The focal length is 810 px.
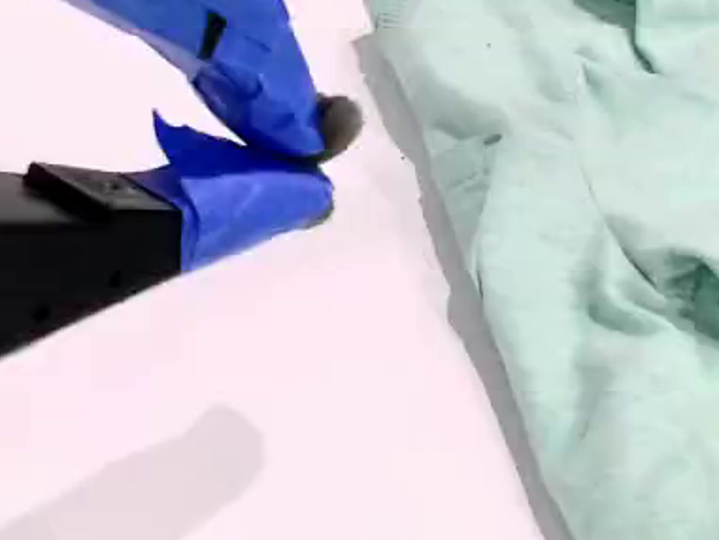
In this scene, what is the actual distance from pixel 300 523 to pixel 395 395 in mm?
29

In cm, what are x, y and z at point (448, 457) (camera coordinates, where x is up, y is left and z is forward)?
(-3.4, -1.5, 14.0)

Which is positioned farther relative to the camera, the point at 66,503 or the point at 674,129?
the point at 674,129

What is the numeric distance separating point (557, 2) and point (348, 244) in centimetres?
12.3

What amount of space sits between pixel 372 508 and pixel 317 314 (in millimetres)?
47

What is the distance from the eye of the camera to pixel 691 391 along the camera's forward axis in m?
0.126

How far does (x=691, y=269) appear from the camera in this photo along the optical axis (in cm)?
14.2

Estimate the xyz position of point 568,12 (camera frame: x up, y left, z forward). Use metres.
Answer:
(0.087, -0.064, 0.239)

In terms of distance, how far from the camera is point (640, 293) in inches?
5.58

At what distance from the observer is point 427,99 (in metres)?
0.197

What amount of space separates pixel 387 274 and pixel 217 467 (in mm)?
56

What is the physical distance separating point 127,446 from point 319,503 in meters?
0.036

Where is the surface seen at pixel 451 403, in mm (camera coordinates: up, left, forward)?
(-26, -17, 148)

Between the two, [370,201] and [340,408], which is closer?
[340,408]

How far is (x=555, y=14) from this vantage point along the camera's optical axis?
23.4 centimetres

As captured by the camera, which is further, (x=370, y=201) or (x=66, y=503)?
(x=370, y=201)

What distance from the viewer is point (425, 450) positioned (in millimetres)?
141

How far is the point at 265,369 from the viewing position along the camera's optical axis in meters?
0.157

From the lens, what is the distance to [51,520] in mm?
137

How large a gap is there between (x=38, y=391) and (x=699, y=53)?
0.602 ft

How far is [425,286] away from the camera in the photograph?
0.172m
